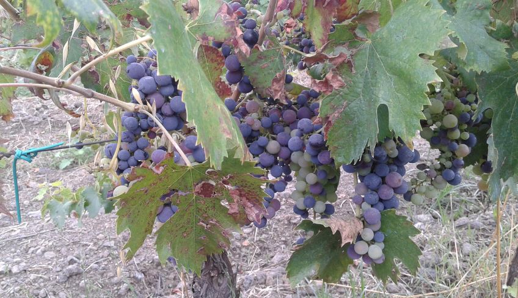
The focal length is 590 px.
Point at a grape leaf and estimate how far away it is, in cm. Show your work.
Location: (192, 205)
Edges: (117, 225), (262, 190)
Apparent span = sqrt((262 - 117)^2 + (225 - 190)^2) = 149 px
Physical span ≈ 15.2 cm
Distance from the camera = focal length * physical span / apparent span = 590 * 15.2 / 149 = 60.2 cm
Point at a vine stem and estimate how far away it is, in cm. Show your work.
Location: (101, 58)
Edges: (58, 84), (149, 35)
Apparent span = sqrt((149 - 58)^2 + (84 - 35)^2) = 103 px
Physical span ≈ 9.0 cm
Distance from the camera = focal length * physical span / apparent span = 590 * 9.0 / 103 = 51.6 cm
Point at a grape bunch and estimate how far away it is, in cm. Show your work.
Location: (148, 128)
Edges: (153, 50), (157, 220)
Apparent span = sqrt((157 - 153)^2 + (220 - 50)^2) = 170 px
Physical span ≈ 17.5 cm
Distance from the camera = focal length * physical span / apparent span = 590 * 17.5 / 170 = 60.7 cm
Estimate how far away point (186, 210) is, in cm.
60.7
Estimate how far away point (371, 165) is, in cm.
63.7
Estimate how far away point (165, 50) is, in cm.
47.6
